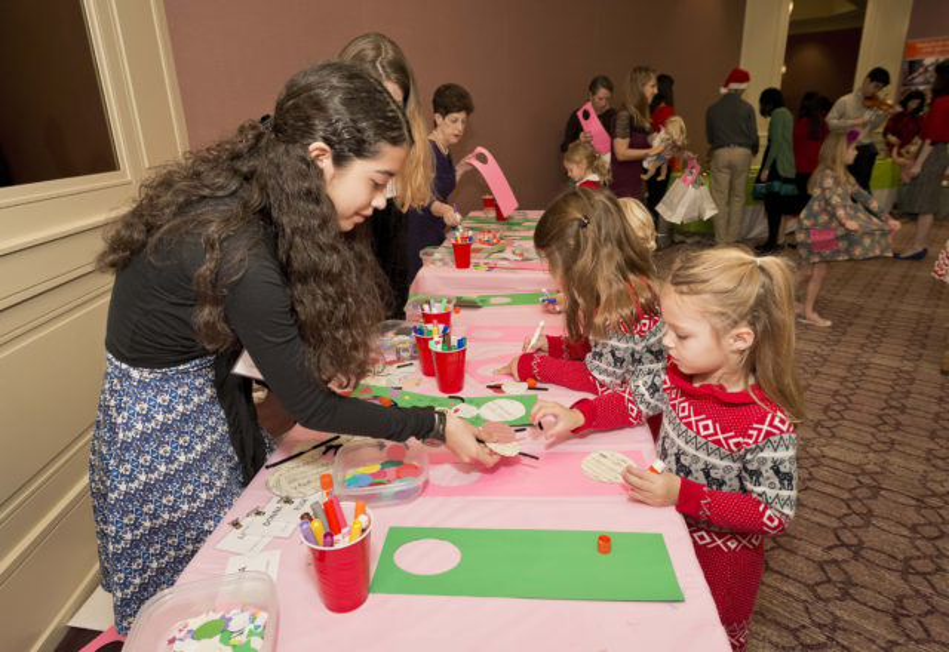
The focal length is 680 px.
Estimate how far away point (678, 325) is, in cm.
104.6
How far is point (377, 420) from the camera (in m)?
0.954
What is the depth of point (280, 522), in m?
0.944
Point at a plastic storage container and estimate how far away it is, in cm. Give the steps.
Pixel: (380, 471)
Endpoints: (332, 474), (427, 467)
Size in the image = sqrt((427 - 332)**2 + (474 - 467)**2) = 95 px
Physical size ~ 14.2 cm
Distance from the camera = focal length * physical size / size in the image = 680 * 14.2 / 95 = 101.6 cm
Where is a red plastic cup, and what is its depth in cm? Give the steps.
Pixel: (343, 569)
Endpoints: (335, 612), (353, 504)
Size in the image = sqrt((353 - 335)**2 + (612 - 504)**2) = 109 px
Physical size ~ 12.5 cm
Distance from the camera = focal length * physical size / size in the image = 680 * 12.5 / 109 = 78.0 cm
